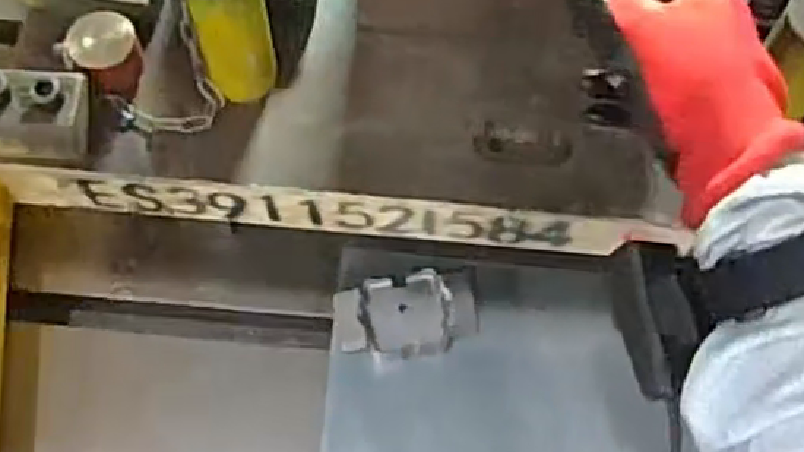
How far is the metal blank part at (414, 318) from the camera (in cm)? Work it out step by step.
Endpoints: (333, 328), (476, 304)
Physical size ≈ 9.7 cm
Apparent size = √((476 - 333)² + (328 - 304)²) = 145 px
Focal length ≈ 960 px
Depth = focal length × physical size / apparent size = 960 × 9.7 / 145 = 64.2 cm
